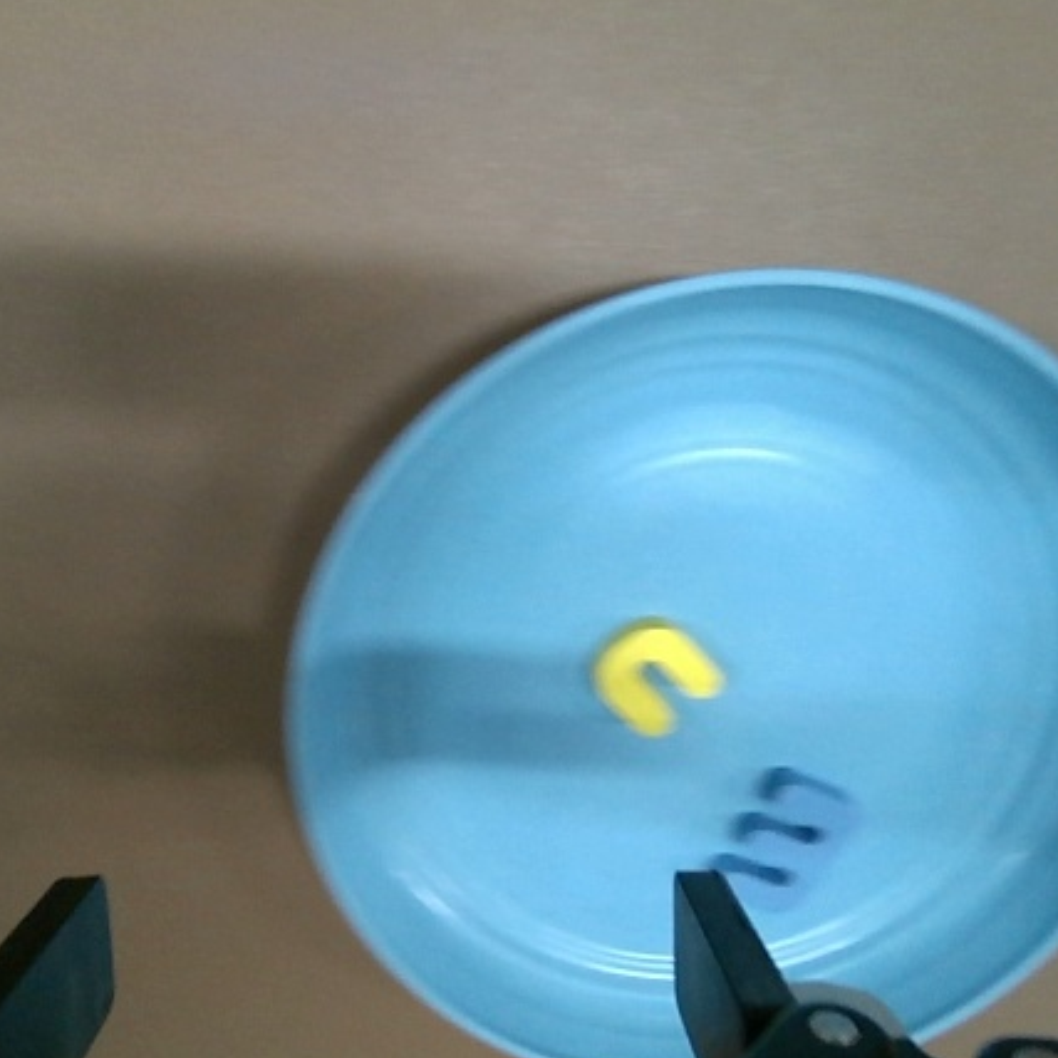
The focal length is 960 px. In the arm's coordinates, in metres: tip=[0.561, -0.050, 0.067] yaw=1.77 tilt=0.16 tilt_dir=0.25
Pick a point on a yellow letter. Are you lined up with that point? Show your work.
Yellow letter: pixel (630, 682)
Going straight down, the gripper lands at: (404, 725)
Error right in the image ≈ 0.052 m
Error up in the image ≈ 0.010 m
Image right, in the arm's axes = (cos(yaw), sin(yaw)) = (cos(1.77), sin(1.77)) = (-0.198, 0.980)
Image up, in the arm's axes = (-sin(yaw), cos(yaw)) = (-0.980, -0.198)
Move = error right × image right + error up × image up = 0.052 × (-0.198, 0.980) + 0.010 × (-0.980, -0.198) = (-0.020, 0.049) m
Target = tip + move = (0.561, -0.050) + (-0.020, 0.049) = (0.541, -0.001) m
Length of the move = √((-0.020)² + 0.049²) = 0.053 m
Lined up (within 0.02 m)? 0.053 ≥ 0.02, so no
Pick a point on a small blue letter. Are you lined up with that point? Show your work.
Small blue letter: pixel (791, 828)
Going straight down, the gripper lands at: (404, 725)
Error right in the image ≈ 0.094 m
Error up in the image ≈ -0.032 m
Image right, in the arm's axes = (cos(yaw), sin(yaw)) = (cos(1.77), sin(1.77)) = (-0.198, 0.980)
Image up, in the arm's axes = (-sin(yaw), cos(yaw)) = (-0.980, -0.198)
Move = error right × image right + error up × image up = 0.094 × (-0.198, 0.980) + (-0.032) × (-0.980, -0.198) = (0.013, 0.098) m
Target = tip + move = (0.561, -0.050) + (0.013, 0.098) = (0.574, 0.048) m
Length of the move = √(0.013² + 0.098²) = 0.099 m
Lined up (within 0.02 m)? 0.099 ≥ 0.02, so no
